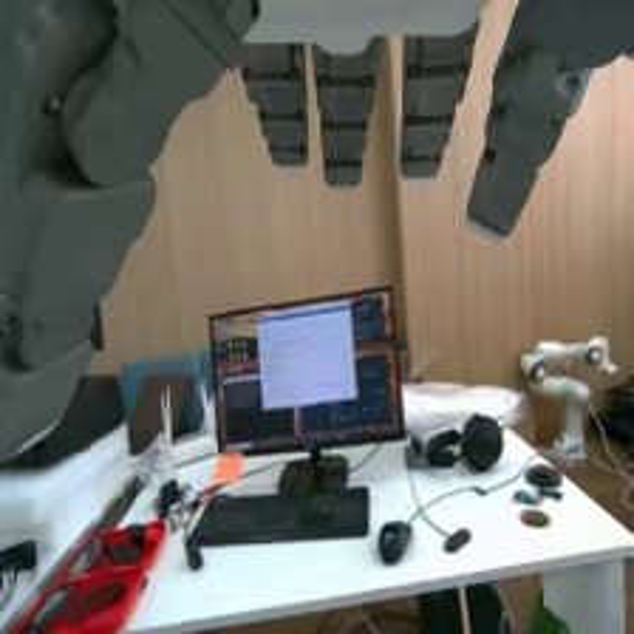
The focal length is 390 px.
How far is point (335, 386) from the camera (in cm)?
108.4
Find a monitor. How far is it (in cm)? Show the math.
Pixel: (307, 372)
Edge pixels: (212, 380), (396, 365)
Apparent size = √((396 - 212)² + (380 - 365)²) = 185 px
Real size ≈ 52.7 cm
Distance from the camera = focal length · real size / apparent size = 390 · 52.7 / 185 = 111.1 cm
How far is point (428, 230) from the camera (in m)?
2.52
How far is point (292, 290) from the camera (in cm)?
270.2
